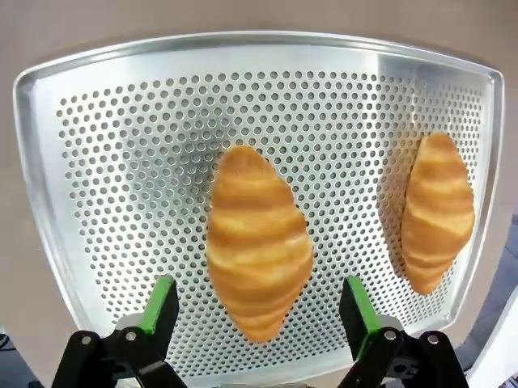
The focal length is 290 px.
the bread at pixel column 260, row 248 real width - 6.2 centimetres
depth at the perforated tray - 16.6 centimetres
